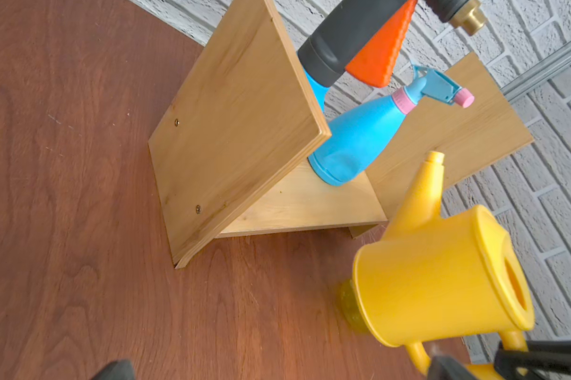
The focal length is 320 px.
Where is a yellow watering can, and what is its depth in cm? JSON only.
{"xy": [437, 283], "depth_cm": 24.7}
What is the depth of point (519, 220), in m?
0.72
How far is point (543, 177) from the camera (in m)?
0.70
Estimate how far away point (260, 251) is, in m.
0.42
